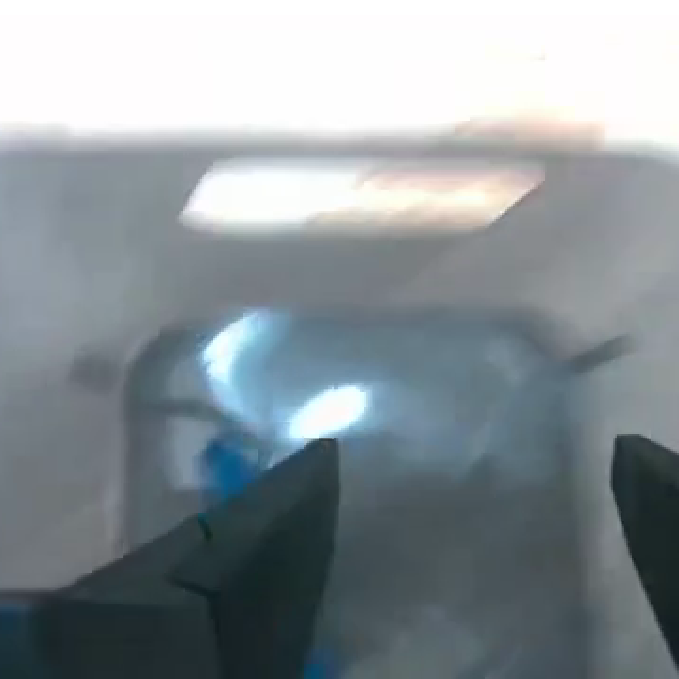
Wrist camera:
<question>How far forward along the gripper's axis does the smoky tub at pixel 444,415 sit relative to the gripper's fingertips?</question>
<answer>around 5.5 centimetres</answer>
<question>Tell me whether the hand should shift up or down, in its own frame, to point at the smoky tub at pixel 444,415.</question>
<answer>down</answer>
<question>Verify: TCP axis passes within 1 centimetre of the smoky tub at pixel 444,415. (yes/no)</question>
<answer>no</answer>
